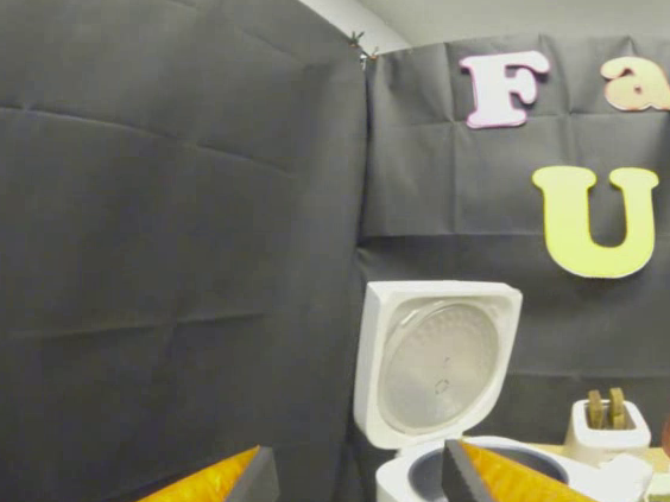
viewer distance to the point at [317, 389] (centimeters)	100.1
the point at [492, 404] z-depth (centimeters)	53.1
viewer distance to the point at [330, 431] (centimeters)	101.5
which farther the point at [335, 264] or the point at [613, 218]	point at [335, 264]
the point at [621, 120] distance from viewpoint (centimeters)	83.6
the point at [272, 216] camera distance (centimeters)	95.6
